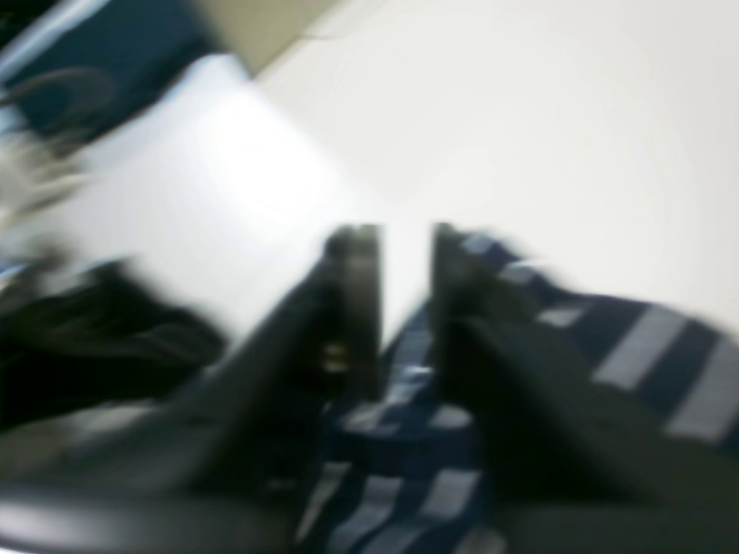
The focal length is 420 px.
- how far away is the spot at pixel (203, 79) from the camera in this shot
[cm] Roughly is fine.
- 56 cm
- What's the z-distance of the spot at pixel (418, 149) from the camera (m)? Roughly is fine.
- 0.36 m
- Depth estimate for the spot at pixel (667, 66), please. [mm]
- 313 mm
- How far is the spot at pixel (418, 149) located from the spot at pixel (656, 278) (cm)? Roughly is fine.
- 21 cm
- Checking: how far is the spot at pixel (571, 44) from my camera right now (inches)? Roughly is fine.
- 14 in
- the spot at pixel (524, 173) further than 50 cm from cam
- no
